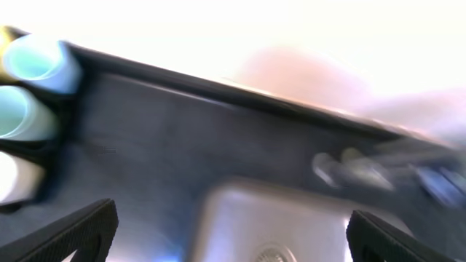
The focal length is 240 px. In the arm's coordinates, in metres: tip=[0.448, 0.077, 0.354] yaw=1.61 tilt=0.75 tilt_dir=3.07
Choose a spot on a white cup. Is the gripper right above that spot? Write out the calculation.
White cup: at (22, 175)
Spot straight below the gripper: (213, 198)
Offset right in the image ~ -0.270 m
Offset up in the image ~ 0.027 m
Image right, in the arm's axes = (cos(yaw), sin(yaw)) = (cos(1.61), sin(1.61)) = (-0.039, 0.999)
Image up, in the arm's axes = (-sin(yaw), cos(yaw)) = (-0.999, -0.039)
Move = offset right * image right + offset up * image up = -0.270 * (-0.039, 0.999) + 0.027 * (-0.999, -0.039) = (-0.016, -0.271) m
Target = tip + move = (0.448, 0.077) + (-0.016, -0.271) = (0.432, -0.194) m
Distance to move = sqrt((-0.016)**2 + (-0.271)**2) = 0.271 m
Lined up (within 0.02 m)? 0.271 >= 0.02, so no
